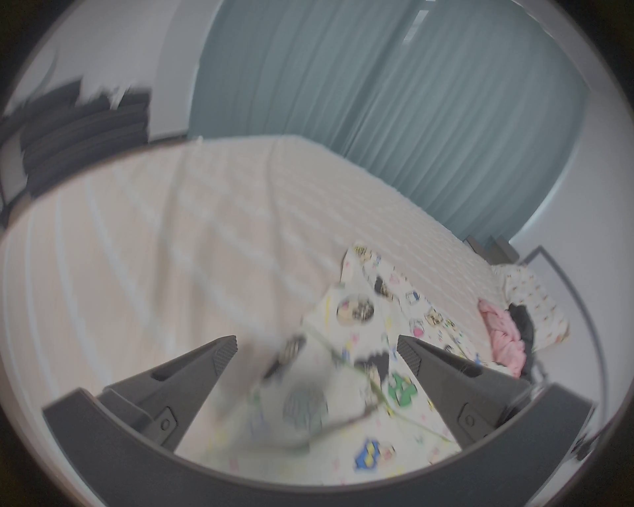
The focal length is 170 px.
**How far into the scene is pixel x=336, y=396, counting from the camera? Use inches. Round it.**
About 6 in

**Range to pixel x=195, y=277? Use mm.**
About 169 mm

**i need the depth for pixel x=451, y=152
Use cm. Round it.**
About 90 cm

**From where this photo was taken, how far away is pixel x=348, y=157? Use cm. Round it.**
About 116 cm

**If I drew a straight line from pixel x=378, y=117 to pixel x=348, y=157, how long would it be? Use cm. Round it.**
About 36 cm

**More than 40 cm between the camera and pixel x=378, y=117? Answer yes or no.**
Yes

